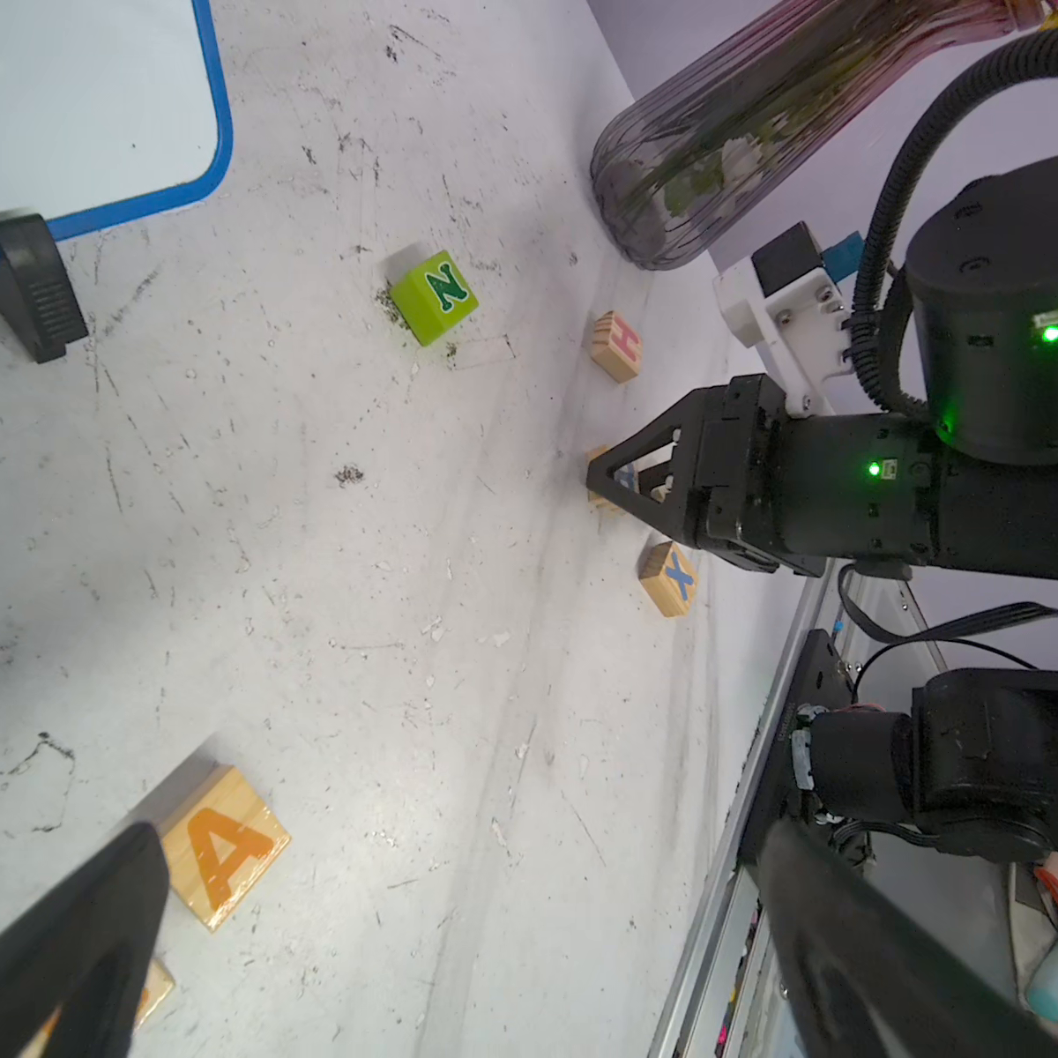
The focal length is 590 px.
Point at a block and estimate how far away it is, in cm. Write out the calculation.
Pixel: (435, 299)
Endpoints: (404, 318), (464, 279)
Size in the image = √((464 - 404)² + (318 - 279)²) = 72 px
Physical size ≈ 3.3 cm
Distance = focal length × physical size / size in the image = 590 × 3.3 / 72 = 27.0 cm
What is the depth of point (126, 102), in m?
0.17
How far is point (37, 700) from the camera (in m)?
0.17
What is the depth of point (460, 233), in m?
0.32
